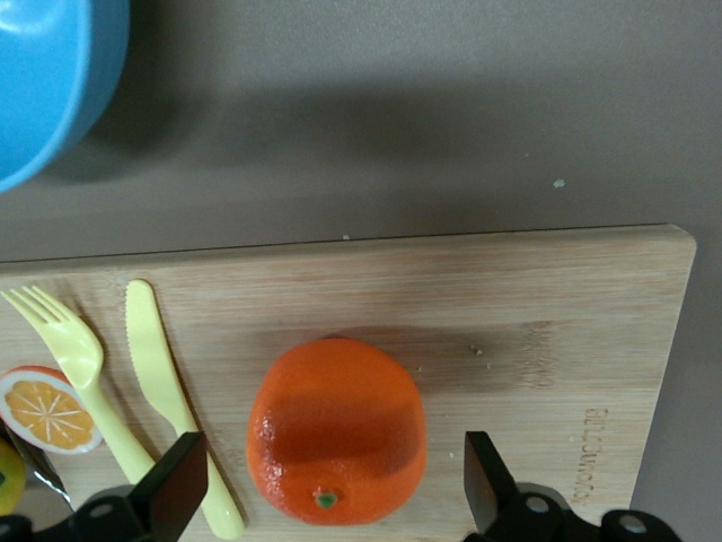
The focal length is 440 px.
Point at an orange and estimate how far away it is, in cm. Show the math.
Location: (337, 429)
Opposite edges: (247, 431), (425, 431)
Size in pixels = 425 - 247 = 178 px
True size ≈ 6.9 cm
Depth = focal length * true size / size in pixels = 440 * 6.9 / 178 = 17.1 cm
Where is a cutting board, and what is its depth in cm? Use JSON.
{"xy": [542, 328], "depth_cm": 18.4}
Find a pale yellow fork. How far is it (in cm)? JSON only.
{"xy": [70, 351], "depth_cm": 20.3}
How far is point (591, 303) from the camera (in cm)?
17.7
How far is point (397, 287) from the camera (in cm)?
18.1
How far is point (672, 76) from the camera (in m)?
0.150
